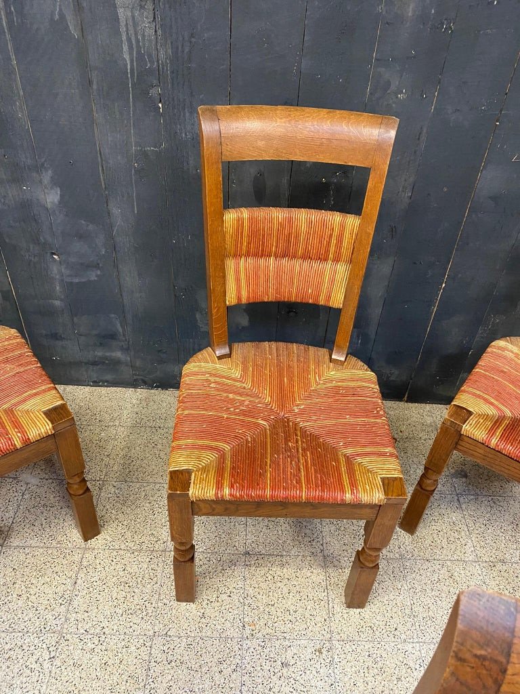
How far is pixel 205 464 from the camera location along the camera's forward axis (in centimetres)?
107

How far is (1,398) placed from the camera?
1.19m

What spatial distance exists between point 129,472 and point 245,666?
0.66 m

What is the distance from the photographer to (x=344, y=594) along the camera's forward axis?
52.7 inches

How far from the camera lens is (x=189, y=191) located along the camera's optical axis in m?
1.43

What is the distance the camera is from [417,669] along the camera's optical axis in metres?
1.22

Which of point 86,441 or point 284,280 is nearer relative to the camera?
point 284,280

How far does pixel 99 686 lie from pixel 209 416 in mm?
656

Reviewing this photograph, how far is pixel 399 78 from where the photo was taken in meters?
1.24

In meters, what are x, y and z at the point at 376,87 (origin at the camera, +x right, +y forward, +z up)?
(0.28, 1.26, 0.63)

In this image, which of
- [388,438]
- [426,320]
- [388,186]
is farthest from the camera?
[426,320]

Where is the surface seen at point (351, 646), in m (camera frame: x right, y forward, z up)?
(0.22, 1.25, -0.72)

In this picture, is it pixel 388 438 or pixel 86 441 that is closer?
pixel 388 438

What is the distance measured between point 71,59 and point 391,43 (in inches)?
29.7

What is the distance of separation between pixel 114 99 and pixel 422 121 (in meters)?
0.77

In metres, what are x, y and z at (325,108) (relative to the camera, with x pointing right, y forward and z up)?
(0.16, 1.24, 0.57)

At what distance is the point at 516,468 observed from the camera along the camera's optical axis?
1.21 meters

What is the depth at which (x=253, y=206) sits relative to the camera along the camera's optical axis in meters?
1.45

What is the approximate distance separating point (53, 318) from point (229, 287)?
76cm

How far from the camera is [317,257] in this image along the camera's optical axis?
4.09 ft

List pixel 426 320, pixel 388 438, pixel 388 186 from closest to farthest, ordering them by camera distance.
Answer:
pixel 388 438
pixel 388 186
pixel 426 320

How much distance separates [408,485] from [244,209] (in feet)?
3.31

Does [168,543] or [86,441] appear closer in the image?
[168,543]
